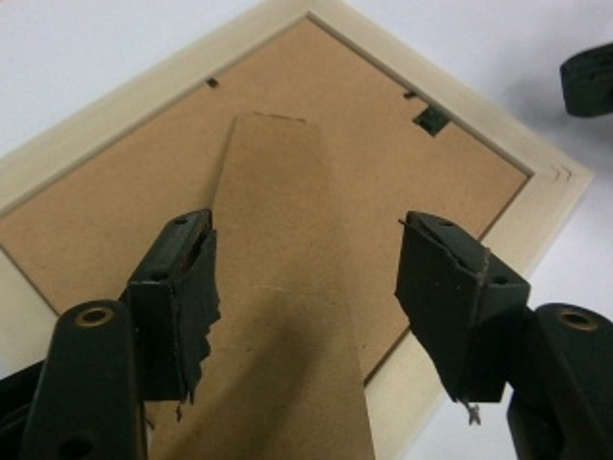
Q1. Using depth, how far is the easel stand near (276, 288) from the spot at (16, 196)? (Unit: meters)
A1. 0.121 m

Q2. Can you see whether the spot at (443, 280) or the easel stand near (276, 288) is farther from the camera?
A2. the easel stand near (276, 288)

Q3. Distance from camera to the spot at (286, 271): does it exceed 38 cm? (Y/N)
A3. N

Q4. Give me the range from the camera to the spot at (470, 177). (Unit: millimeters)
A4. 211 mm

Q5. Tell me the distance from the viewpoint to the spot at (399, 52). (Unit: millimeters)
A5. 238 mm

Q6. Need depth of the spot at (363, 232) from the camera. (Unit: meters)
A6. 0.189 m

